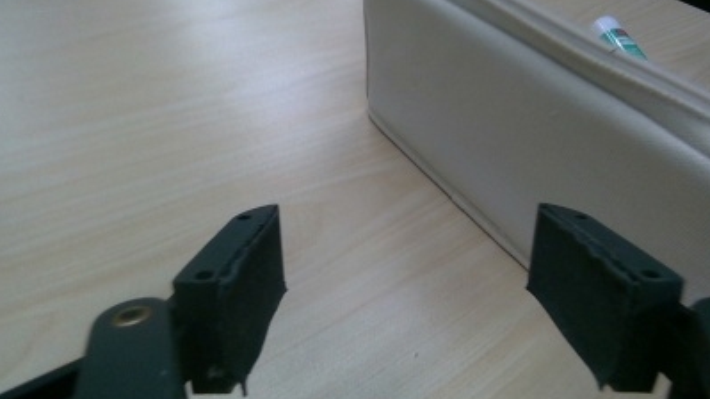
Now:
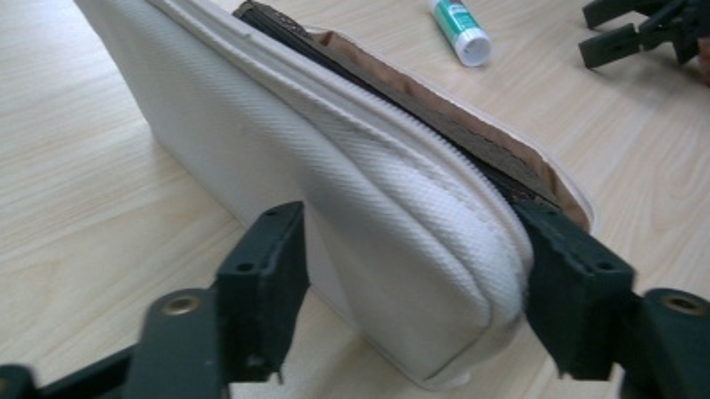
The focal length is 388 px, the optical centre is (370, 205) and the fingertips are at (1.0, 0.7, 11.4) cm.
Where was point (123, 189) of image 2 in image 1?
[354, 160]
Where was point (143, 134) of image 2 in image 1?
[360, 120]
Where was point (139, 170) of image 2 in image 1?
[365, 146]
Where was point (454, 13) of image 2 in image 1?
[622, 44]
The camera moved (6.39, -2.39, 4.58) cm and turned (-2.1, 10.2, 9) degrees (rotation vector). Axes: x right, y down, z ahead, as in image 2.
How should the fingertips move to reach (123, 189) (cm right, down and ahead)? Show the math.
In image 1: (354, 160)
Lens distortion: small
Corrected for the turn = (354, 160) rotated by (2.1, -10.2, -9) degrees = (275, 153)
Disparity in x = 275 − 123 = 152 px
Pixels from centre = 275 − 370 = -95 px
Depth = (focal length × move right − pixels from centre × move ahead) / disparity = (388 × 6.39 − (-95) × 4.58) / 152 = (2479.32 − (-435.1)) / 152 = 2914.42 / 152 = 19.2 cm
Right of the camera = (x − centre x) × depth / focal length = (123 − 370) × 19.2 / 388 = -12.2 cm
Down from the camera = (y − centre y) × depth / focal length = (189 − 205) × 19.2 / 388 = -0.8 cm
From the fingertips = (right, down, depth) − fingertips = (-12.2, -0.8, 19.2) − (1.0, 0.7, 11.4) = (-13.2, -1.5, 7.8) cm
Between the fingers? no
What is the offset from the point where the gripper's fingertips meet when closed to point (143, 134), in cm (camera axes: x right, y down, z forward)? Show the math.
In image 1: (360, 120)
Lens distortion: small
Corrected for the turn = (360, 120) rotated by (2.1, -10.2, -9) degrees = (275, 111)
Disparity in x = 275 − 143 = 132 px
Pixels from centre = 275 − 370 = -95 px
Depth = (focal length × move right − pixels from centre × move ahead) / disparity = (388 × 6.39 − (-95) × 4.58) / 132 = (2479.32 − (-435.1)) / 132 = 2914.42 / 132 = 22.1 cm
Right of the camera ≈ -13.1 cm
Down from the camera ≈ -4.1 cm
From the fingertips = (right, down, depth) − fingertips = (-13.1, -4.1, 22.1) − (1.0, 0.7, 11.4) = (-14.1, -4.8, 10.7) cm
Between the fingers? no
